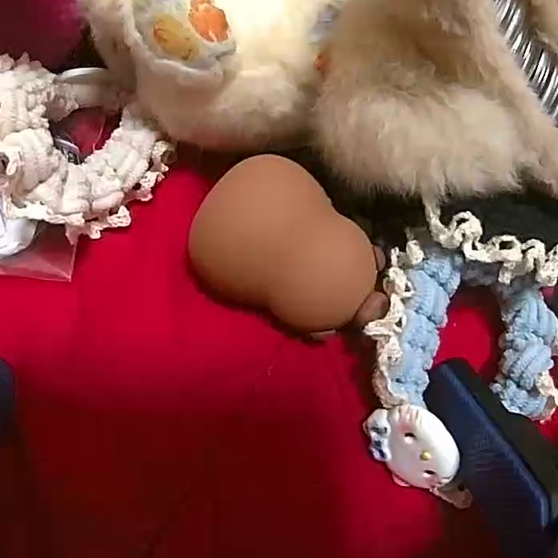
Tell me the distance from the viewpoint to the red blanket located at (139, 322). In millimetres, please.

111 millimetres

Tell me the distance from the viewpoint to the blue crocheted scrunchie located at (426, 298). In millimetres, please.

97 millimetres

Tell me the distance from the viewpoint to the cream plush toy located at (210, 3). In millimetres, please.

99 millimetres

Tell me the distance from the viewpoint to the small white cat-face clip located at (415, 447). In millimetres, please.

83 millimetres

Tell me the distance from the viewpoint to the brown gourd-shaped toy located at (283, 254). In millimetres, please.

101 millimetres

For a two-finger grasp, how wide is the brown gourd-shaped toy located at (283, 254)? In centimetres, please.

3 centimetres

